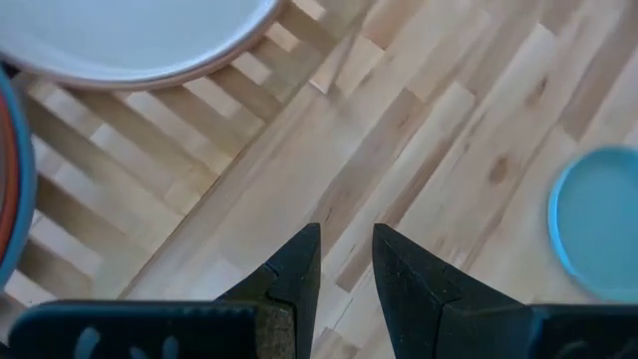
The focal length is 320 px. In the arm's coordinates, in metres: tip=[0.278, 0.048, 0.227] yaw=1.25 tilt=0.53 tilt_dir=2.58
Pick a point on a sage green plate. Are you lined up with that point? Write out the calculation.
Sage green plate: pixel (598, 234)
Spot straight below the gripper: (301, 237)
Offset right in the picture: about 0.369 m
Offset up in the picture: about 0.000 m
Picture right, in the arm's axes = (cos(yaw), sin(yaw)) = (cos(1.25), sin(1.25)) = (0.315, 0.949)
Picture up, in the arm's axes = (-sin(yaw), cos(yaw)) = (-0.949, 0.315)
Move = offset right * picture right + offset up * picture up = 0.369 * (0.315, 0.949) + 0.000 * (-0.949, 0.315) = (0.116, 0.350) m
Target = tip + move = (0.278, 0.048) + (0.116, 0.350) = (0.394, 0.398) m
Length of the move = sqrt(0.116^2 + 0.350^2) = 0.369 m
Lined up (within 0.02 m)? 0.369 >= 0.02, so no
